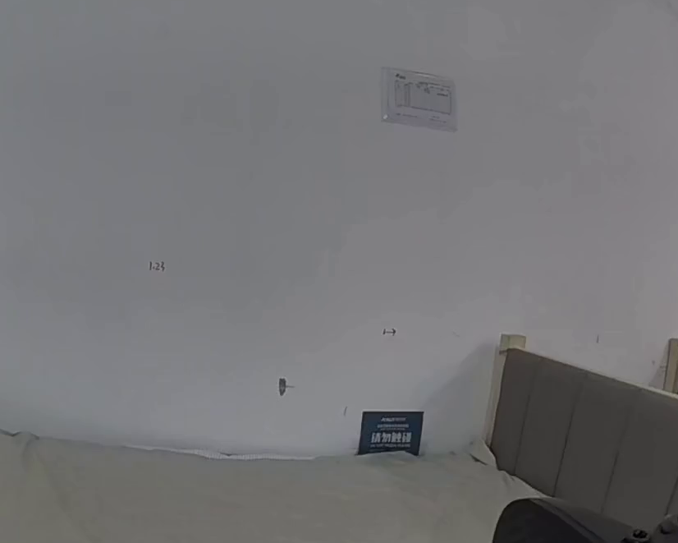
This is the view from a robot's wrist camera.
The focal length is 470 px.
The surface at (353, 493) — depth?
approx. 94.2 cm
What distance separates the surface at (134, 156) from the camera?
approx. 107.9 cm
Distance of the surface at (519, 160) from the lens?
approx. 133.7 cm
